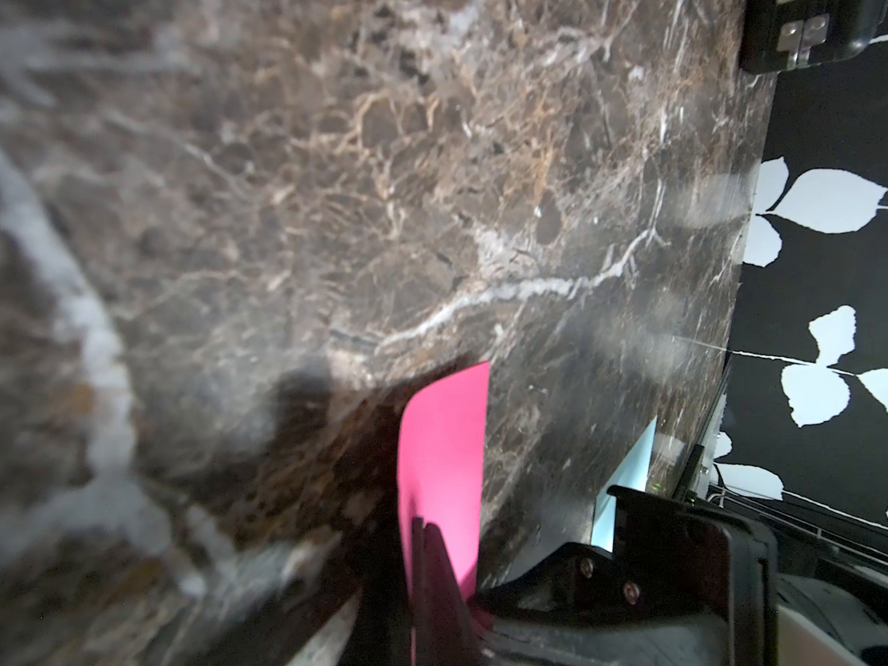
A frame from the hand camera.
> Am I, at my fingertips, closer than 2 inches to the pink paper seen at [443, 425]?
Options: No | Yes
Yes
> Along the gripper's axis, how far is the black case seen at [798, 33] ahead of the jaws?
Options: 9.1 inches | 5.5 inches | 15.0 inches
9.1 inches
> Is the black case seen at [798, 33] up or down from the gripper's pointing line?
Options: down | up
up
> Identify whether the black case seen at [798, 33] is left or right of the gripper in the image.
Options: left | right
right
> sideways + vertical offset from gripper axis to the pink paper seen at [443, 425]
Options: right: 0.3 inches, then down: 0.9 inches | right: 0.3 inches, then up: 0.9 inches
right: 0.3 inches, then up: 0.9 inches
